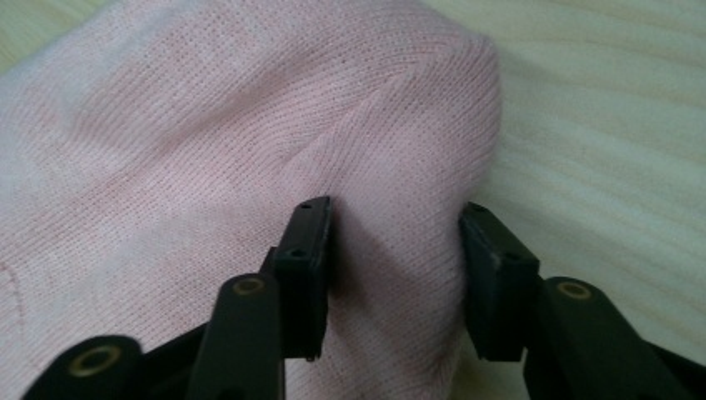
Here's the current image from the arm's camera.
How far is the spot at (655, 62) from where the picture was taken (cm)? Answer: 10.6 cm.
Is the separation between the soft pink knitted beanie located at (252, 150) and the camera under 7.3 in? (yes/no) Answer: Yes.
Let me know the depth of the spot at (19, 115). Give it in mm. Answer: 121 mm.
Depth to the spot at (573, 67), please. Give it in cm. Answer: 11.2 cm.
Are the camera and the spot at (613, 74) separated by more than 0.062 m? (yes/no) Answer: Yes.
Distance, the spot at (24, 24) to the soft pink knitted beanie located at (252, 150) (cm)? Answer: 16.1 cm.
